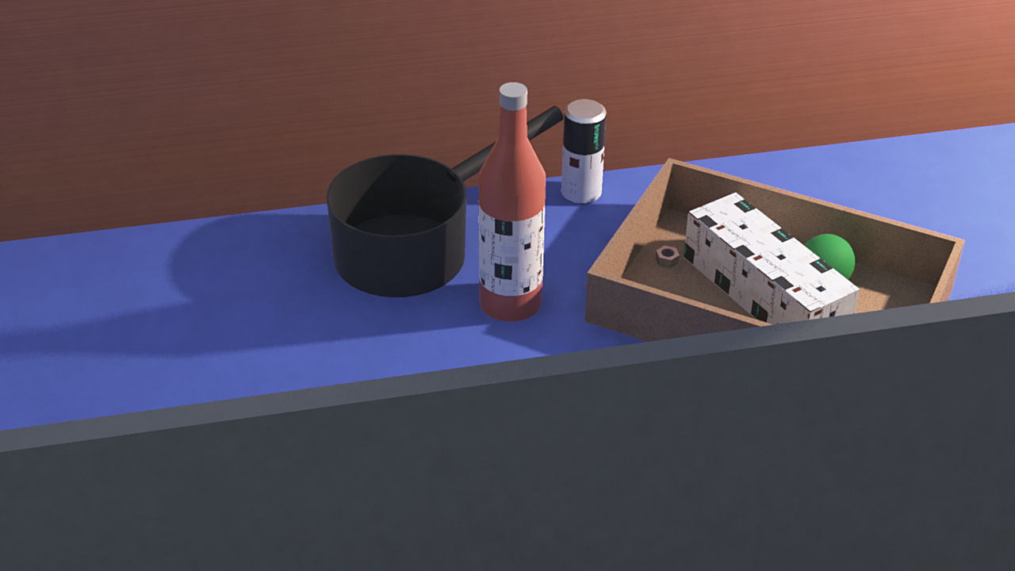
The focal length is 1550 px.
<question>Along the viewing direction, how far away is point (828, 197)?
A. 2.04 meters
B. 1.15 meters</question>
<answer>A</answer>
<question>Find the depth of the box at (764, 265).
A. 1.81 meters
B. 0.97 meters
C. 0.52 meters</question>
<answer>A</answer>
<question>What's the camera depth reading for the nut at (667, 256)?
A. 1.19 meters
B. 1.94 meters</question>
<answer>B</answer>
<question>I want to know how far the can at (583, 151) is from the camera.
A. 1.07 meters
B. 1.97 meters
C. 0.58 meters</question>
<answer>B</answer>
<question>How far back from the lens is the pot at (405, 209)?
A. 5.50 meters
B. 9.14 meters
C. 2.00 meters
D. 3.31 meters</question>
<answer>C</answer>
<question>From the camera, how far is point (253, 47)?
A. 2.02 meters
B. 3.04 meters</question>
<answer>A</answer>
